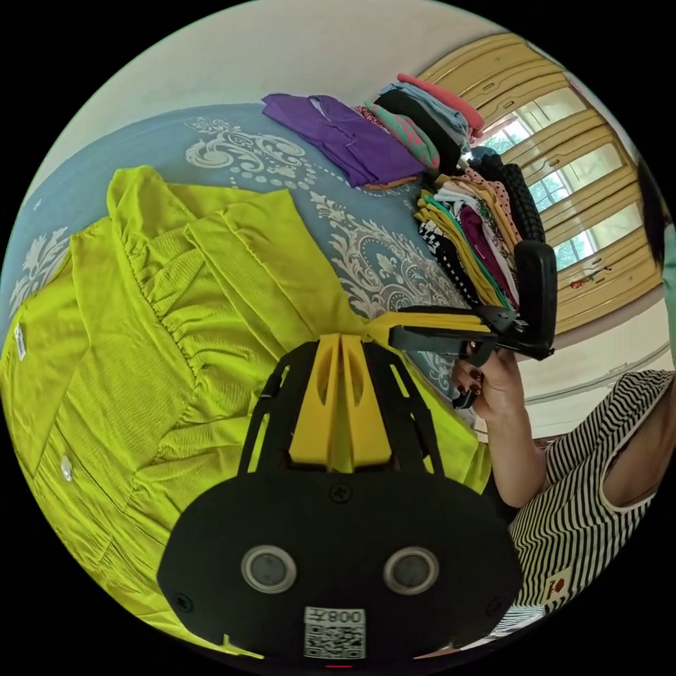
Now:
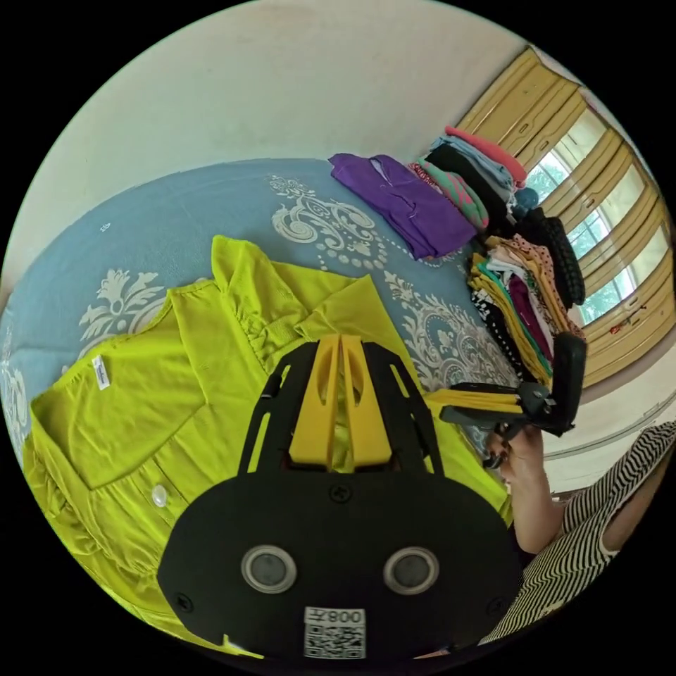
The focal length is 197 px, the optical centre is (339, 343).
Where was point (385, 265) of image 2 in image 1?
[312, 187]
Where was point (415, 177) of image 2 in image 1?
[359, 117]
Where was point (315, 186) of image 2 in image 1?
[243, 123]
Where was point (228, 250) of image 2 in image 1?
[125, 179]
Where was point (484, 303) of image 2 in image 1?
[432, 235]
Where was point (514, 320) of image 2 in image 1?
[467, 253]
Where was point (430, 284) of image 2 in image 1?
[369, 211]
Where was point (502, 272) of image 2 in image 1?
[452, 203]
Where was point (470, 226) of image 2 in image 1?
[418, 163]
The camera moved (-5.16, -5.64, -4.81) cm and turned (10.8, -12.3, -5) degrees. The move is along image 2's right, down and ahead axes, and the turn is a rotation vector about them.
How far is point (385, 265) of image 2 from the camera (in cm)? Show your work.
Match in image 1: (312, 187)
Lens distortion: too large to triangulate
Depth ≈ 37.1 cm
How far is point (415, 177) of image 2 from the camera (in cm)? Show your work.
Match in image 1: (359, 117)
Lens distortion: too large to triangulate
Depth ≈ 53.1 cm
